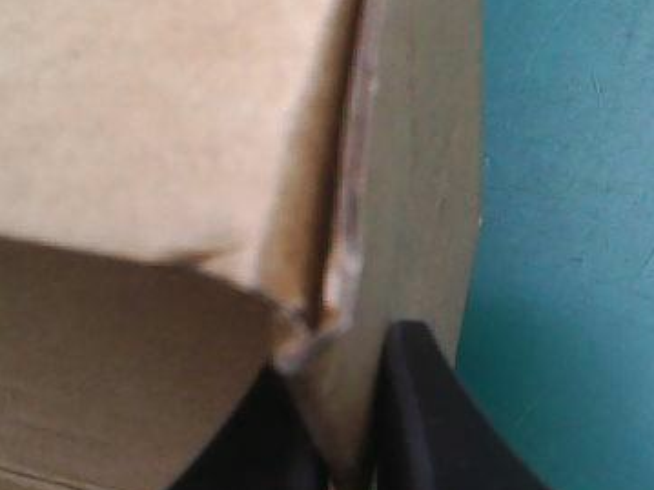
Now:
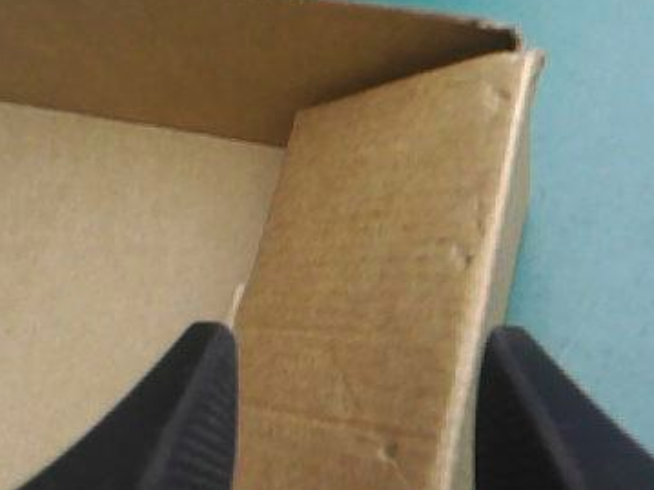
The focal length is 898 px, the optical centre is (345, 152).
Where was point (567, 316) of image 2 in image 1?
out of view
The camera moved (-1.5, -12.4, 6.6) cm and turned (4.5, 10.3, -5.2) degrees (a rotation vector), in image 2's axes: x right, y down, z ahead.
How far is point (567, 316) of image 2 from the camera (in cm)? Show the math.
Match in image 1: out of view, so can't triangulate
Depth ≈ 29.6 cm
